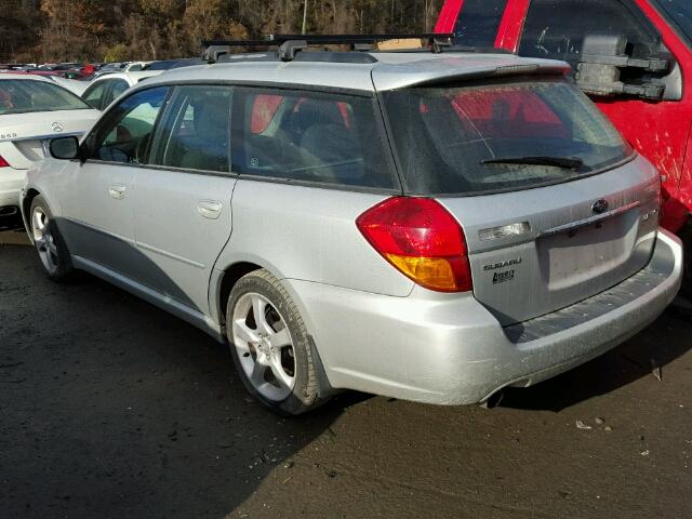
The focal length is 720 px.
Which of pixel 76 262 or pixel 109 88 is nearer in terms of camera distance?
pixel 76 262

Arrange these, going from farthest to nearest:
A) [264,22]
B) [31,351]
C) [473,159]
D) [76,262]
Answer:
[264,22]
[76,262]
[31,351]
[473,159]

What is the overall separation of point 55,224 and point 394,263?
3523 millimetres

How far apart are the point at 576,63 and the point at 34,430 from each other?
4.04 meters

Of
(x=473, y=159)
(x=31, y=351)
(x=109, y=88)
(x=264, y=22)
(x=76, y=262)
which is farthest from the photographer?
(x=264, y=22)

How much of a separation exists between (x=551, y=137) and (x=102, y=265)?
3152 mm

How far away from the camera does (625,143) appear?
3.76 metres

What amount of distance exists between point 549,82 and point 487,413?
1.67 metres

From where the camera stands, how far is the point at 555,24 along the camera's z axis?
5180 mm

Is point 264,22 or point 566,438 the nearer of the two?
point 566,438

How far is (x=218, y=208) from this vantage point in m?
3.60

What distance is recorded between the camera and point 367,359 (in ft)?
9.75

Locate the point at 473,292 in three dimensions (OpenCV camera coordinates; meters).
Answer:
(0.49, 0.13, 2.79)

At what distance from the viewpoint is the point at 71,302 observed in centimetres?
534

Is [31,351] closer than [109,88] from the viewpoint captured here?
Yes

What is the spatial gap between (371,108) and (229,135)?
1000 millimetres

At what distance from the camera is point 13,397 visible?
3.88m

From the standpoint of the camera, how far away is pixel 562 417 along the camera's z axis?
3535 mm

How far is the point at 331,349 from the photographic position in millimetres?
3111

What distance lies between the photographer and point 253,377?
370cm

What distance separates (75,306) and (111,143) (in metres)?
1.27

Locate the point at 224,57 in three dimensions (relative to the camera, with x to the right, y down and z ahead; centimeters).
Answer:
(-70, -116, 416)

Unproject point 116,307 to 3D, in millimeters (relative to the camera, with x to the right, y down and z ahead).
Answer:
(-1657, 347, 5199)
